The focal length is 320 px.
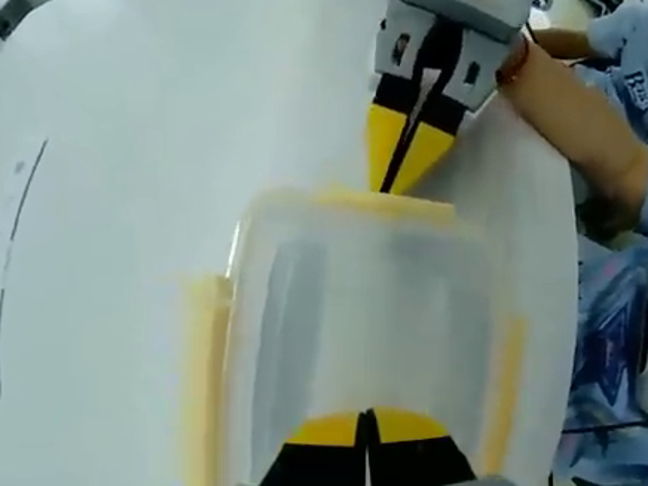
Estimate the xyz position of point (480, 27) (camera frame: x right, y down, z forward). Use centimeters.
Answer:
(8.8, -13.2, 13.8)

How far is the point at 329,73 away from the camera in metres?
0.25

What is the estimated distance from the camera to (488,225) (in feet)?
0.71

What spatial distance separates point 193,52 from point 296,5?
126 mm

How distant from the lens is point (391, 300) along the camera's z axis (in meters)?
0.20

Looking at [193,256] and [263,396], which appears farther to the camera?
[193,256]

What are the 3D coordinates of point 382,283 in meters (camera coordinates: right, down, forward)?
(0.039, 0.027, 0.205)

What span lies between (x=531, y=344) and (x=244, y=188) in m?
0.25

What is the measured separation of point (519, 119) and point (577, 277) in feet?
0.53

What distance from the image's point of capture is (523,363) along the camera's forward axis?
19.1cm

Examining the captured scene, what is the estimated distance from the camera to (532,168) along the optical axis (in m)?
0.23

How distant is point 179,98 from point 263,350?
0.742 feet

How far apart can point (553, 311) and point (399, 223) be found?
0.15 m

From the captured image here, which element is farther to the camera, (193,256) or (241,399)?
(193,256)

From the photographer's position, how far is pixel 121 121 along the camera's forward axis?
0.24 m

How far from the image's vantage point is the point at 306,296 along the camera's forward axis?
0.20 metres

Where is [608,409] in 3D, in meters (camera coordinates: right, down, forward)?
(0.298, 0.175, 0.191)

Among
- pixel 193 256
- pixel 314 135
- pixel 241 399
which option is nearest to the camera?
pixel 241 399

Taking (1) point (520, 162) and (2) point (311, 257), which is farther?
(1) point (520, 162)

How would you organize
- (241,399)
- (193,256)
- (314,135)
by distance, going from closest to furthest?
(241,399)
(193,256)
(314,135)

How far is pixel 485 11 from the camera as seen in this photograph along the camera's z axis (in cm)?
12.2

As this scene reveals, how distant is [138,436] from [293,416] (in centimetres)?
12.5

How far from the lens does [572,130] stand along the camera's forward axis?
0.704 ft
